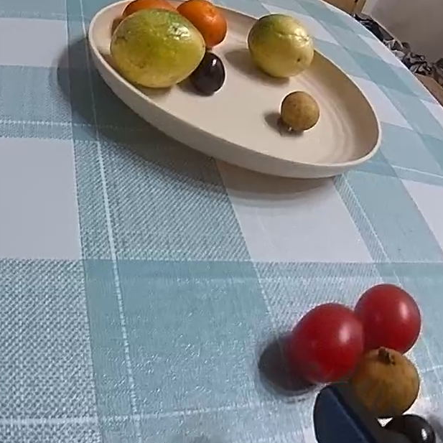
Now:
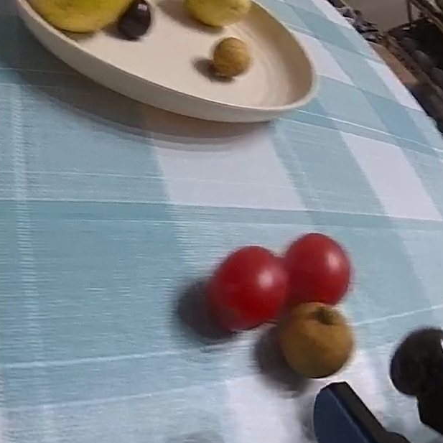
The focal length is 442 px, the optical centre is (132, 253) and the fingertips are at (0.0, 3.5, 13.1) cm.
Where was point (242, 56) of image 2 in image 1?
[310, 110]
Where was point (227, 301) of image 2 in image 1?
[308, 356]
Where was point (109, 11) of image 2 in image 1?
[183, 68]
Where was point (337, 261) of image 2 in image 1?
[406, 312]
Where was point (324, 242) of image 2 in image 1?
[393, 293]
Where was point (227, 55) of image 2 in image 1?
[295, 109]
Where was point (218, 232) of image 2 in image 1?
[296, 287]
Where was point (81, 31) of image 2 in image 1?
[157, 87]
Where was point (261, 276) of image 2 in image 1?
[340, 331]
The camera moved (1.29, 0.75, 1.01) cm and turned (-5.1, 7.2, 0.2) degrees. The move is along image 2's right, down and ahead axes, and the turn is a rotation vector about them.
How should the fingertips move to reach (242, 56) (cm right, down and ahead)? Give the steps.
Match in image 1: (310, 110)
Lens distortion: too large to triangulate
Depth by eye ≈ 25.2 cm
Right of the camera ≈ 6.9 cm
Down from the camera ≈ -12.4 cm
From the fingertips = (right, down, depth) - fingertips = (6.9, -12.4, 25.2) - (0.0, 3.5, 13.1) = (6.9, -15.9, 12.1) cm
Would closing now pinch that exact spot? no
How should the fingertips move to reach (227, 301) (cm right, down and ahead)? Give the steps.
Match in image 1: (308, 356)
Lens distortion: too large to triangulate
Depth by eye ≈ 15.4 cm
Right of the camera = (x - centre x) × depth / focal length = (227 - 132) × 15.4 / 442 = 3.3 cm
Down from the camera = (y - centre y) × depth / focal length = (301 - 253) × 15.4 / 442 = 1.7 cm
From the fingertips = (right, down, depth) - fingertips = (3.3, 1.7, 15.4) - (0.0, 3.5, 13.1) = (3.3, -1.8, 2.3) cm
Would closing now pinch that exact spot? no
